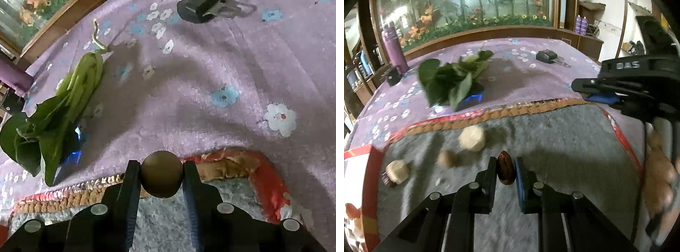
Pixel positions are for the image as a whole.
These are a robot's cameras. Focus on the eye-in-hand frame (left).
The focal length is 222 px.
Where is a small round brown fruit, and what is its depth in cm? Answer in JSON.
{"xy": [162, 179], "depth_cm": 10.8}
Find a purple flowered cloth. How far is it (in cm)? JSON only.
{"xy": [298, 50], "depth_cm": 15.2}
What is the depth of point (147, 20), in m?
0.328
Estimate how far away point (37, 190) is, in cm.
27.3
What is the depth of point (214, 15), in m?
0.239
